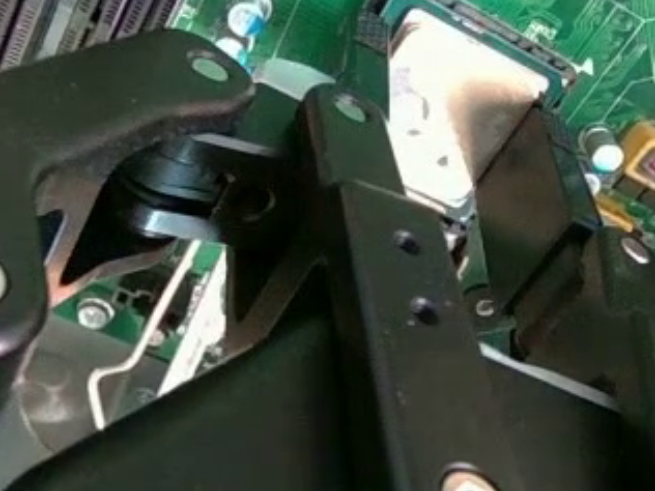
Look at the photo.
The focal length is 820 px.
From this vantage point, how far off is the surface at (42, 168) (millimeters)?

about 81 mm

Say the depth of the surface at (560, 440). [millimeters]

about 85 mm

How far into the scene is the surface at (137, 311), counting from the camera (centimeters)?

about 18.7 cm

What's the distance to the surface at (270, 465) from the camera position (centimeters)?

about 6.9 cm

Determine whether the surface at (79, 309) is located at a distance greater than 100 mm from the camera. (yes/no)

yes

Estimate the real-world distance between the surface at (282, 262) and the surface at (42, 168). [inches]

about 1.3 in

